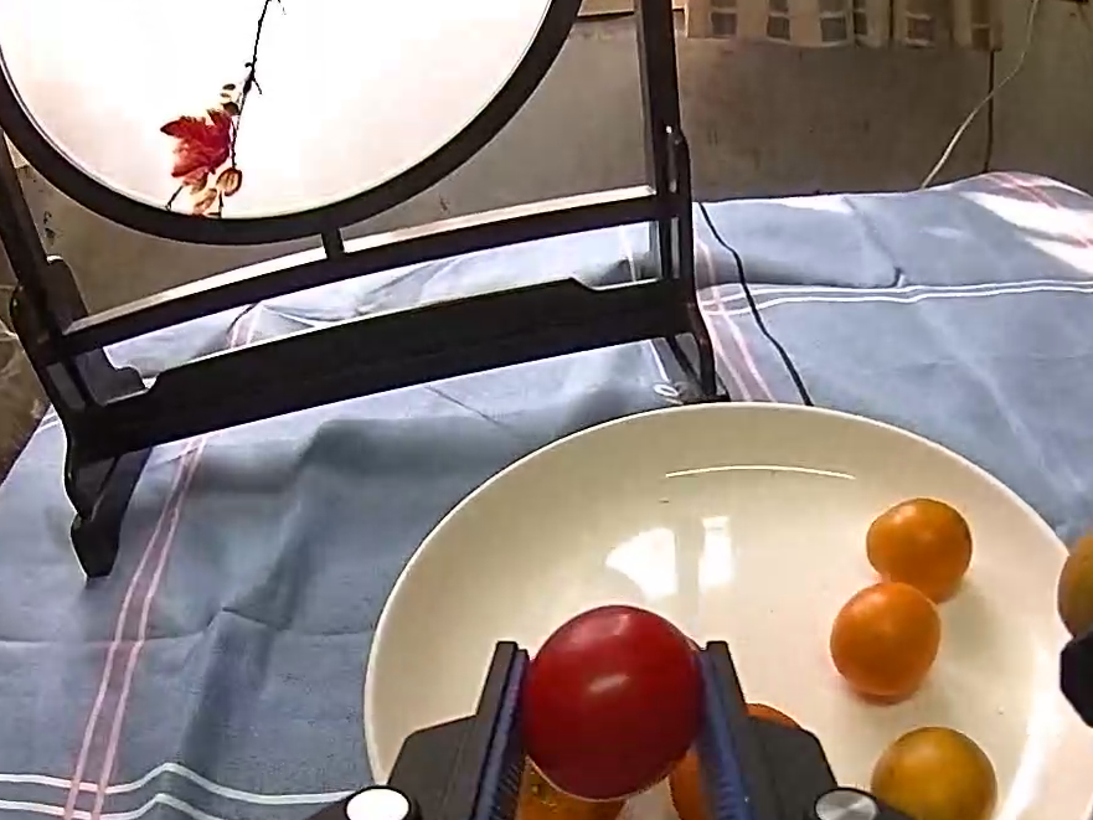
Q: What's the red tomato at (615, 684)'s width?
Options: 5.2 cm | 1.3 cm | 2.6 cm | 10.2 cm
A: 2.6 cm
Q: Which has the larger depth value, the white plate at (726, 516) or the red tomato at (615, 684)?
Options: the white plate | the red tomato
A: the white plate
